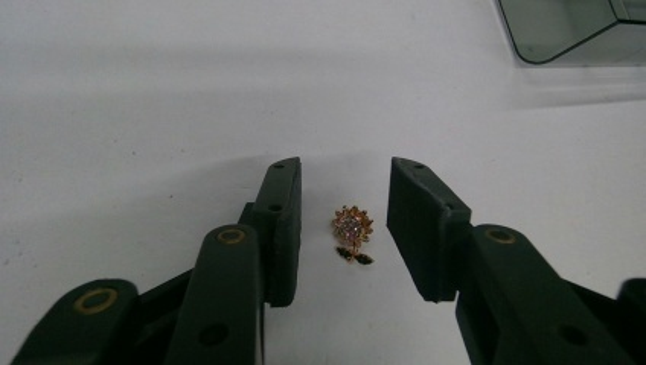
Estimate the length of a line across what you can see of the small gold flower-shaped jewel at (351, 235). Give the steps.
True size: about 2.0 cm
Endpoints: (351, 207), (351, 260)
Apparent size = 260 - 207 = 53 px
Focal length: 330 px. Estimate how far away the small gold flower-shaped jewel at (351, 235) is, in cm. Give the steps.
Distance = focal length * true size / apparent size = 330 * 2.0 / 53 = 12.5 cm
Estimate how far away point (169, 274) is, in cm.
10.2
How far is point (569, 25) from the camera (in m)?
0.155
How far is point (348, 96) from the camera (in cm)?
13.8
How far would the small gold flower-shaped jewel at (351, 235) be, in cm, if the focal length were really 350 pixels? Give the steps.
Distance = focal length * true size / apparent size = 350 * 2.0 / 53 = 13.2 cm
